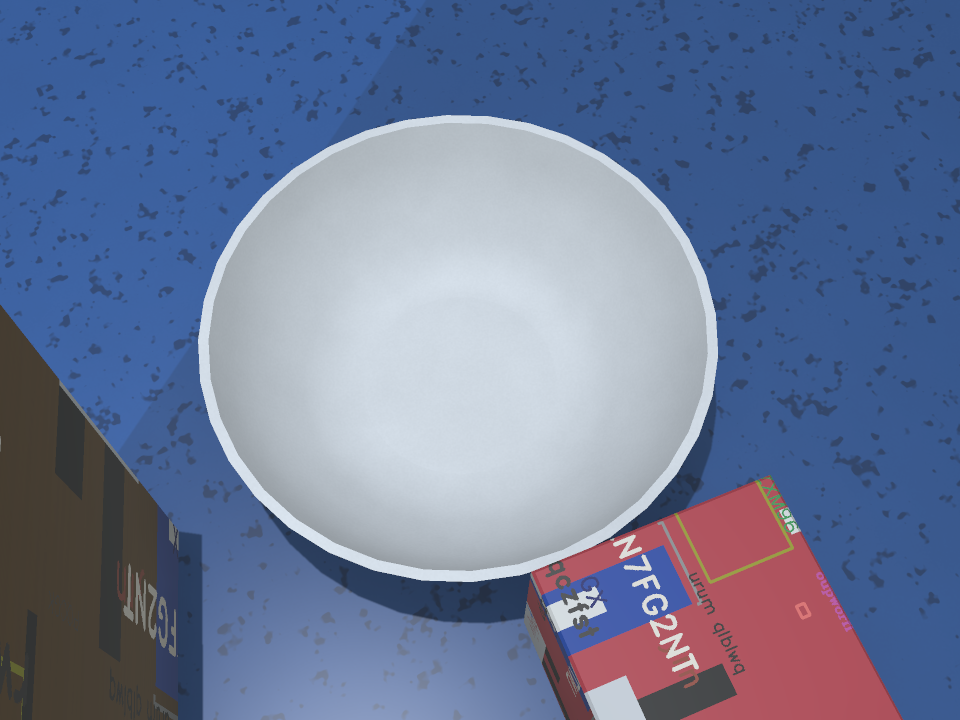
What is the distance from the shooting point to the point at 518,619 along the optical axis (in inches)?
13.96

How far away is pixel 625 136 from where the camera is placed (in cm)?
42.8

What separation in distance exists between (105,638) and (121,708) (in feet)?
0.066

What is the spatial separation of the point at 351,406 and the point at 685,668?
140mm

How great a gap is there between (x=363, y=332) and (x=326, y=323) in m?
0.013

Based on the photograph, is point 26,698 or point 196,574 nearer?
point 26,698

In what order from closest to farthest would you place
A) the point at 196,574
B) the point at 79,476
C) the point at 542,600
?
the point at 79,476 < the point at 542,600 < the point at 196,574

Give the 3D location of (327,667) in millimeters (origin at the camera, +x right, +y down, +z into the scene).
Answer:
(-45, 90, 349)

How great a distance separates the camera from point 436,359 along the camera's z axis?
38.6 centimetres

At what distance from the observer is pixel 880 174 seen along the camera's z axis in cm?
42.1

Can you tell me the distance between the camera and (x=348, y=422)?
37.6 centimetres

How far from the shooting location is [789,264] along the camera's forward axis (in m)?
0.406

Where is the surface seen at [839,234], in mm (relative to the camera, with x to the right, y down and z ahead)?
(124, -43, 411)

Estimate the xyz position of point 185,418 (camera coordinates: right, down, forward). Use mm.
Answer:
(-94, 19, 382)

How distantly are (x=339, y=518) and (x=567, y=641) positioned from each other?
82 mm

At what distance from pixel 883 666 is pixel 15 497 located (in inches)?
9.76

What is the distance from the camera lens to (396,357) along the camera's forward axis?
0.386 m

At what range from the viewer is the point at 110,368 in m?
0.389

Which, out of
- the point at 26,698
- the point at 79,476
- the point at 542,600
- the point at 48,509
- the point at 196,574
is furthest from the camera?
the point at 196,574

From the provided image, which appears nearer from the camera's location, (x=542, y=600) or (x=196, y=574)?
(x=542, y=600)

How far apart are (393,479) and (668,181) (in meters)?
0.146

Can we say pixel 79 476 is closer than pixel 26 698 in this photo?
No

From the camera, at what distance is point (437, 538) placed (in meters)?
0.348
